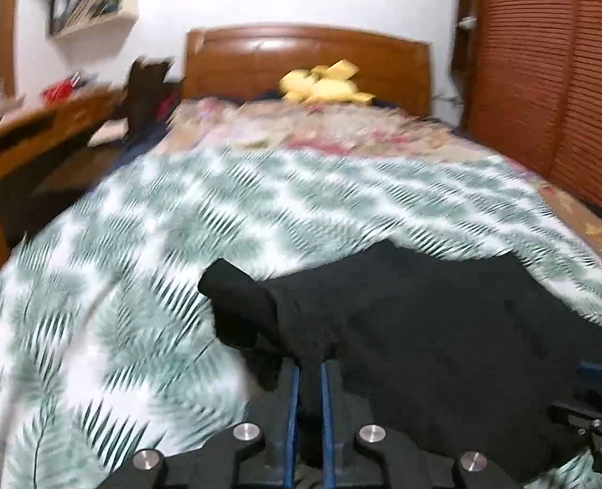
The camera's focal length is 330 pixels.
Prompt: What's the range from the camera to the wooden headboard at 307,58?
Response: about 1.66 m

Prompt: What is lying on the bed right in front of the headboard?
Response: A soft-looking yellow object is lying on the bed in front of the headboard.

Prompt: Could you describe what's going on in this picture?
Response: A robotic or hand-held gripper is holding part of a black cloth item over a bed covered with a white and green leaf-patterned sheet. Behind it are a floral-patterned area of bedding, a yellow object and a wooden headboard. A cluttered wooden surface is on the left, and reddish-brown louvered doors are on the right.

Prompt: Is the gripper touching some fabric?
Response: Yes, it is.

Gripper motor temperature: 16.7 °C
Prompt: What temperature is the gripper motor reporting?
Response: The gripper motor is reporting 16.7 °C.

